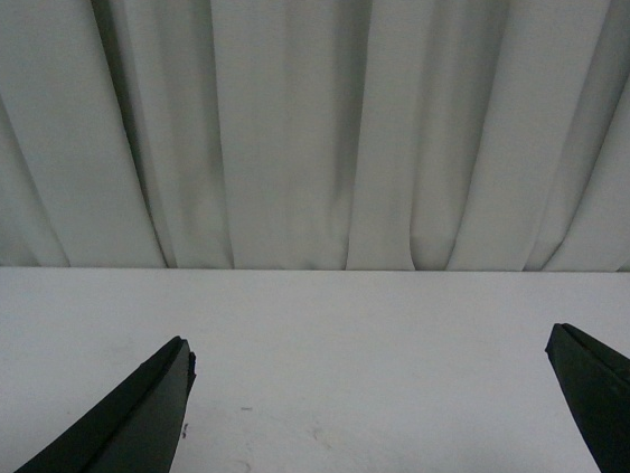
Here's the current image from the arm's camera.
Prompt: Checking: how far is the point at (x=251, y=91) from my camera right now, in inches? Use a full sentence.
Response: The z-distance from the camera to the point at (x=251, y=91) is 16.5 in.

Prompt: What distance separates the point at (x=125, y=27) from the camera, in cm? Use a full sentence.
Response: The z-distance from the camera to the point at (x=125, y=27) is 40.7 cm.

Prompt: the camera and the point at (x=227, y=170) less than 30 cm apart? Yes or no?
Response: No.

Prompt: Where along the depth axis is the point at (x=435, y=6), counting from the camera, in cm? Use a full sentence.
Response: The point at (x=435, y=6) appears at a camera distance of 38.3 cm.

